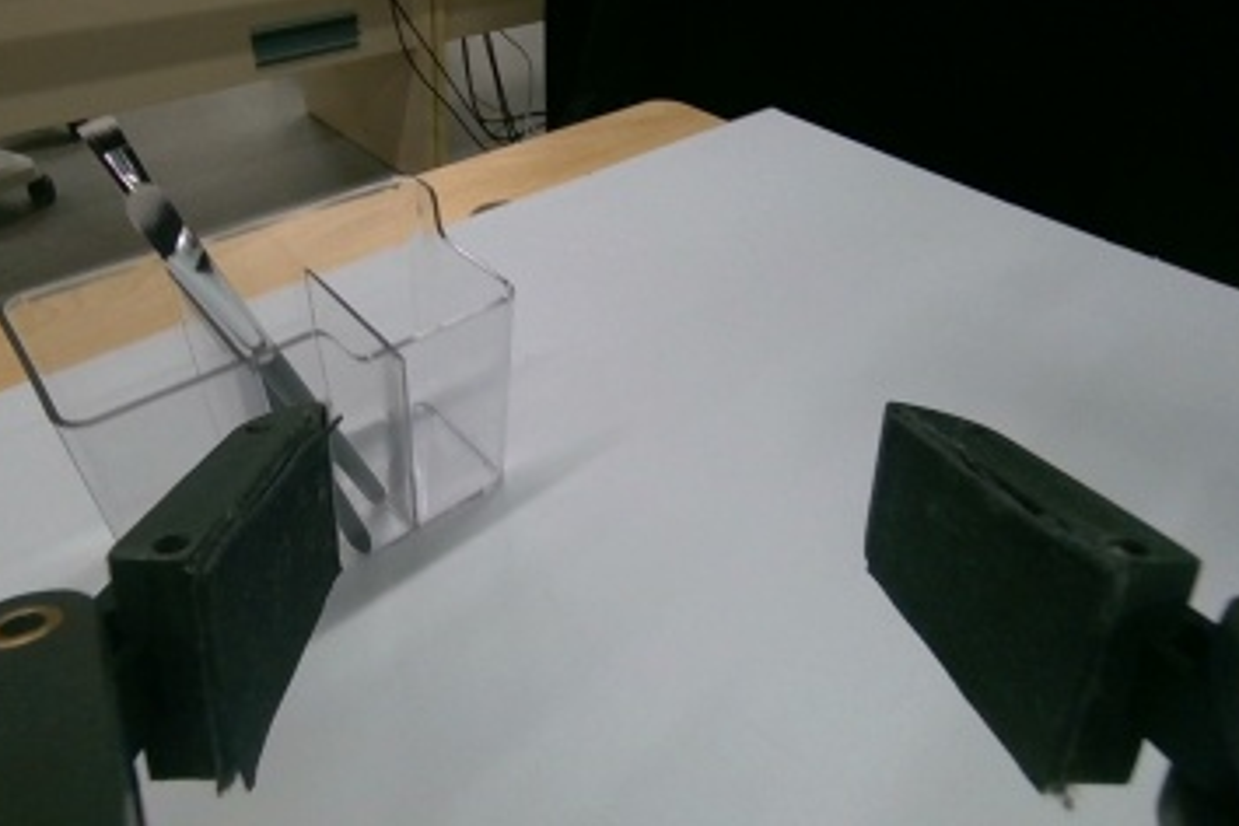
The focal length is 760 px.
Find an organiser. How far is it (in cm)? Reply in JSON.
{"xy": [148, 421], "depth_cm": 17.3}
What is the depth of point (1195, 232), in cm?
95.1
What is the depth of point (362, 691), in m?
0.23
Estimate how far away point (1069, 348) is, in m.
0.37
